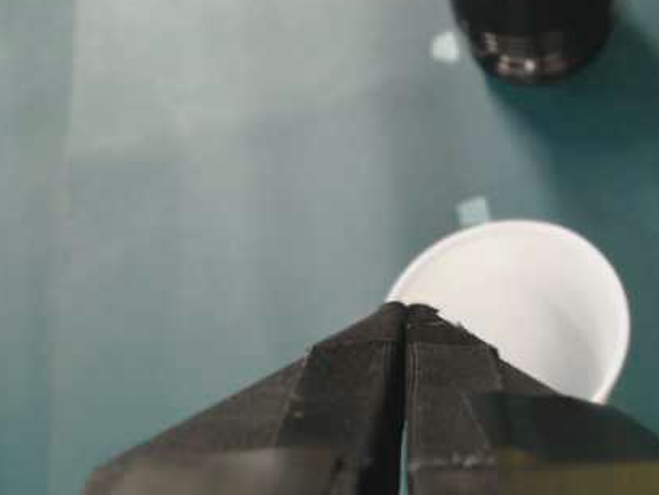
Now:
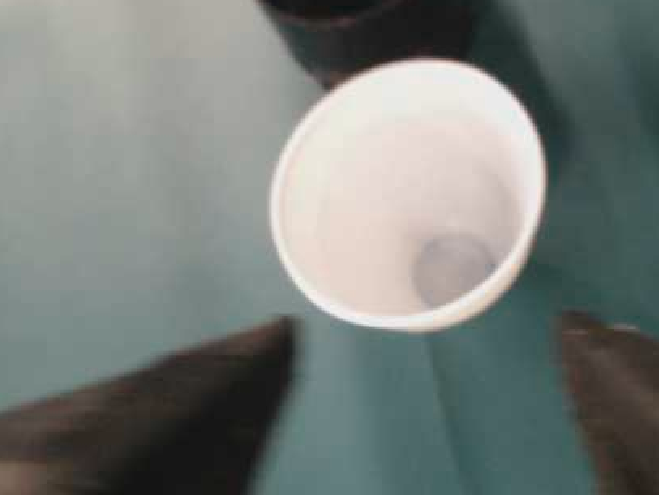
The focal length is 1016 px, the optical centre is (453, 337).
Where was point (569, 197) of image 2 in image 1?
[642, 362]
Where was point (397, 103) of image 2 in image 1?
[494, 259]
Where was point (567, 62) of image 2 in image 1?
[648, 241]
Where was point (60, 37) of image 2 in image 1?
[187, 179]
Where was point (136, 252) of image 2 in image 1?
[232, 374]
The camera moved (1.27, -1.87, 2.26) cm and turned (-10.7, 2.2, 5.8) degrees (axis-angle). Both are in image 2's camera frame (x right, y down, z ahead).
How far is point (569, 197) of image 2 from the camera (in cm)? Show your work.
Same point in image 1: (642, 362)
Lens distortion: small
With the camera's turn undone = (642, 362) rotated by (10.7, -2.2, -5.8) degrees = (596, 154)
Parallax in y = 154 - 197 = -43 px
Pixels from centre = 154 - 337 = -183 px
Depth = (focal length * move down - pixels from centre * move ahead) / parallax = (1016 * (-1.87) - (-183) * 2.26) / (-43) = (-1899.92 - (-413.58)) / (-43) = -1486.34 / (-43) = 34.6 cm
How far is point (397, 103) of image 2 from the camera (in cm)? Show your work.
Same point in image 1: (494, 259)
Lens distortion: small
With the camera's turn undone = (494, 259) rotated by (10.7, -2.2, -5.8) degrees = (437, 62)
Parallax in y = 62 - 103 = -41 px
Pixels from centre = 62 - 337 = -275 px
Depth = (focal length * move down - pixels from centre * move ahead) / parallax = (1016 * (-1.87) - (-275) * 2.26) / (-41) = (-1899.92 - (-621.5)) / (-41) = -1278.42 / (-41) = 31.2 cm
